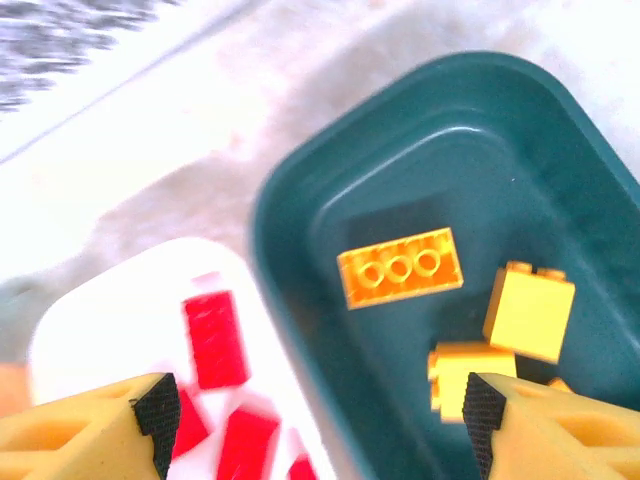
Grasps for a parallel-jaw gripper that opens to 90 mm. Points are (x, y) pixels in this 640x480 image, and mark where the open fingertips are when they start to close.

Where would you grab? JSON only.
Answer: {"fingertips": [[390, 225], [411, 313]]}

